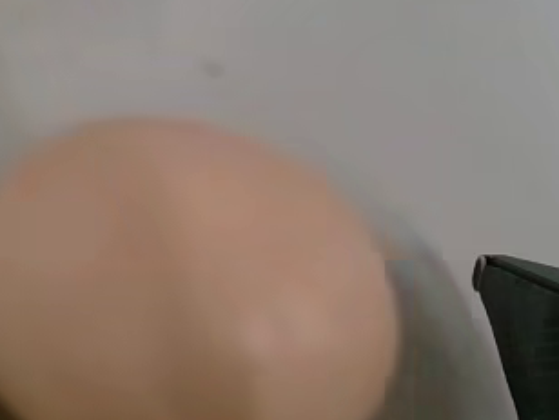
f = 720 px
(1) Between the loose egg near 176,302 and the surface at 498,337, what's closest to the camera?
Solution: the loose egg near 176,302
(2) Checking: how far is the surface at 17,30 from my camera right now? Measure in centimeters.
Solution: 13.6 centimeters
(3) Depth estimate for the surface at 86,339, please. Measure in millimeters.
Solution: 71 millimeters
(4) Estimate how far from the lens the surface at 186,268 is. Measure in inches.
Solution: 2.9 inches
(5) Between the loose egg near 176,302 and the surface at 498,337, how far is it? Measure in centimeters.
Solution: 4.8 centimeters
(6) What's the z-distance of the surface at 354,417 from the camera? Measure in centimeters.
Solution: 9.3 centimeters
